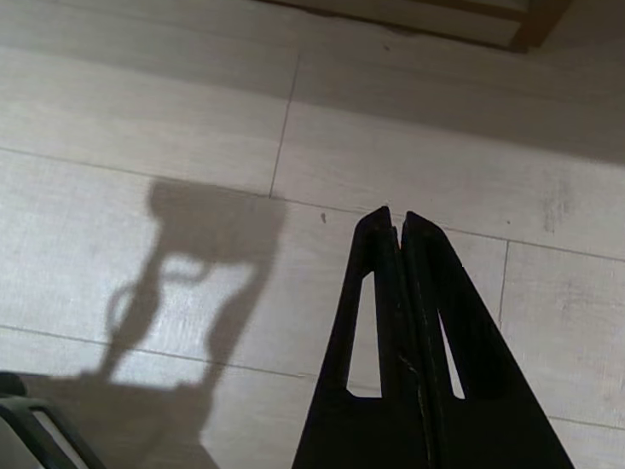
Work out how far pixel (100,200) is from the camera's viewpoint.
roughly 66.2 cm
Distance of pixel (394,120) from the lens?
roughly 68.9 cm
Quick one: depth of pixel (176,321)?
roughly 63.3 cm
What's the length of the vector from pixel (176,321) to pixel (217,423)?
roughly 12.2 cm
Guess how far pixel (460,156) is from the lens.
roughly 68.0 cm
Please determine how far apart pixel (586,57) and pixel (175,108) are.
roughly 53.8 cm
